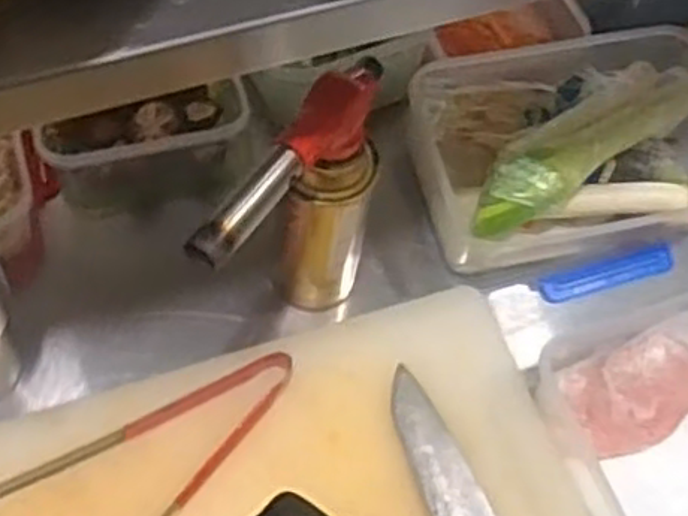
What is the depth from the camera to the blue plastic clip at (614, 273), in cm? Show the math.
Edge pixels: (538, 293), (673, 253)
True span across the view ≈ 11.3 cm
Span in the image = √((673 − 538)² + (293 − 253)²) = 141 px
Focal length ≈ 920 px
Depth = focal length × true span / span in the image = 920 × 11.3 / 141 = 73.7 cm
